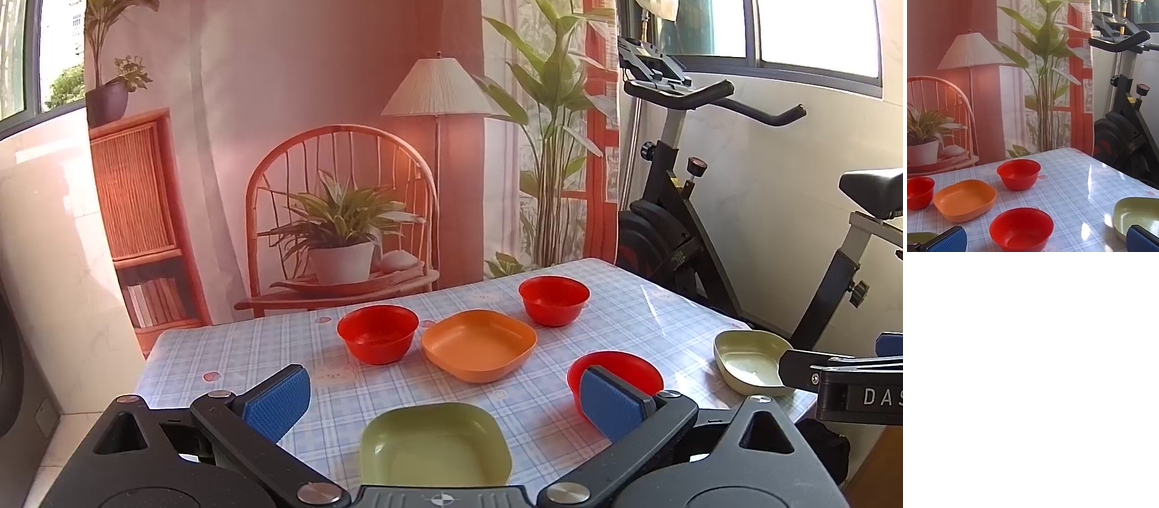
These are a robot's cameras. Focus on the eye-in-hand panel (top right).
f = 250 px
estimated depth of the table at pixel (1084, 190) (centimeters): 63.7
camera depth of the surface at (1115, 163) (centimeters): 109.9
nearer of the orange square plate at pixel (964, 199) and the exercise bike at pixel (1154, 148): orange square plate
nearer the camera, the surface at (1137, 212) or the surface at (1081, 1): surface at (1137, 212)
